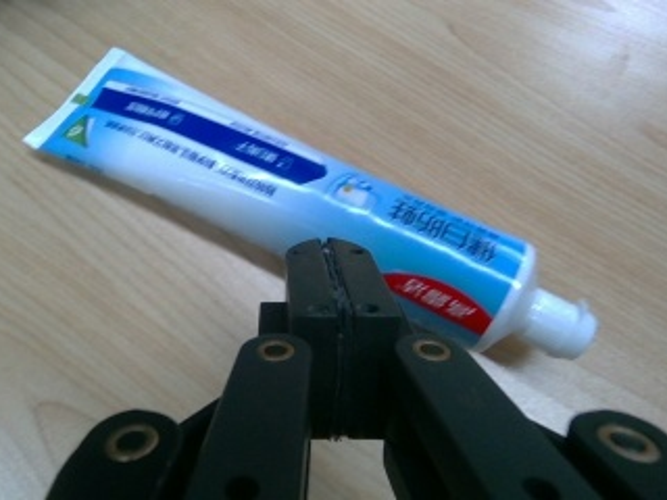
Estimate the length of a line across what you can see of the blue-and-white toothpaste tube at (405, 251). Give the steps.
True size ~ 21.2 cm
Endpoints: (71, 96), (590, 337)
Size in the image = sqrt((590 - 71)**2 + (337 - 96)**2) = 572 px
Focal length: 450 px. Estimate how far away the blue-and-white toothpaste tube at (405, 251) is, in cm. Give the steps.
Distance from the camera = focal length * true size / size in the image = 450 * 21.2 / 572 = 16.7 cm
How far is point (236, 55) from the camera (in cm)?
20.7
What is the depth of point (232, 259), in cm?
17.2
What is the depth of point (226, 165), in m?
0.15
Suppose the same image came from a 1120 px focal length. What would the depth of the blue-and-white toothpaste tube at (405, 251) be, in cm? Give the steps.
Distance from the camera = focal length * true size / size in the image = 1120 * 21.2 / 572 = 41.5 cm
